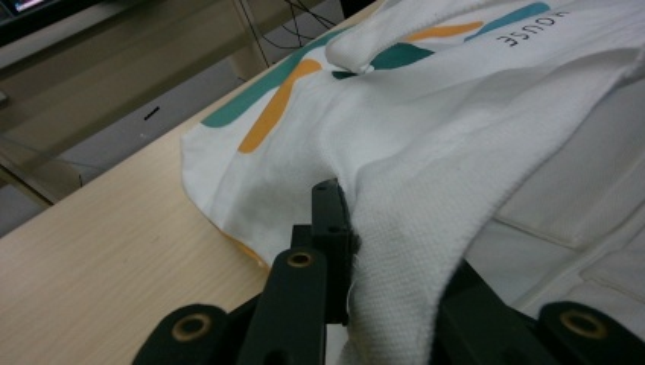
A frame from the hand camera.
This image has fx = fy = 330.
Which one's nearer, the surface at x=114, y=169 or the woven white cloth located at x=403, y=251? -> The woven white cloth located at x=403, y=251, it seems.
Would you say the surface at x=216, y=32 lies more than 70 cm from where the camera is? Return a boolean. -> True
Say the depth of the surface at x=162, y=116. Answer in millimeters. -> 2266 mm or so.
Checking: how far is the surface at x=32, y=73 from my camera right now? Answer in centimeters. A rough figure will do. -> Approximately 124 cm.
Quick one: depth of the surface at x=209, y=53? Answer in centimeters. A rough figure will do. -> That's 160 cm.
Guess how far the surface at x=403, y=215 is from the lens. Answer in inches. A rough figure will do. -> The camera is 3 in from the surface at x=403, y=215.
